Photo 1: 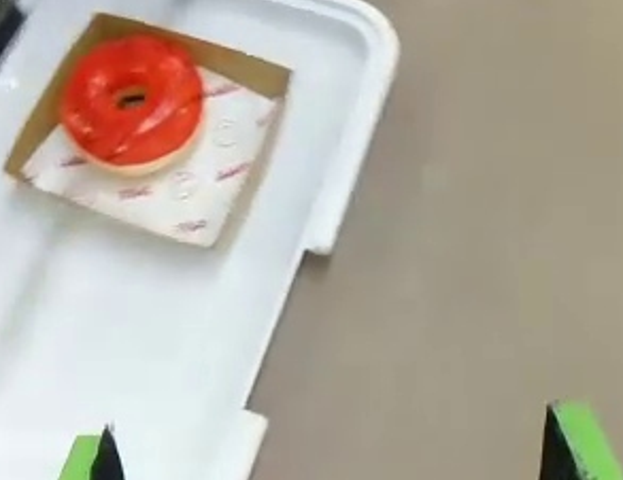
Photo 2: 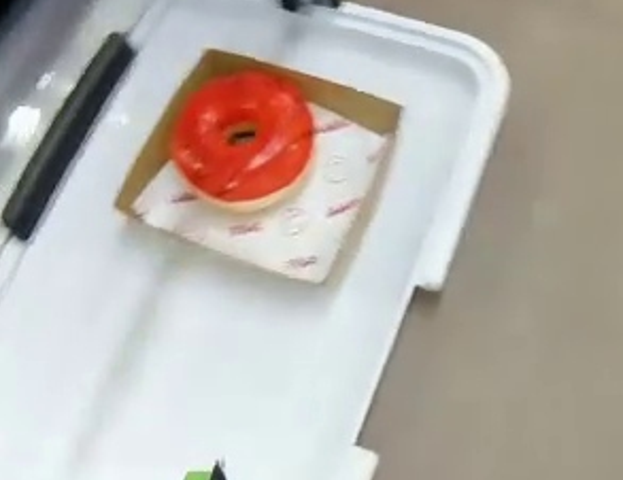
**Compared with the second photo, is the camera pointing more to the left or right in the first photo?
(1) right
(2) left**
1

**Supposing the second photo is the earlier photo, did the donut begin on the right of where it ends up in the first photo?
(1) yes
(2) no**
1

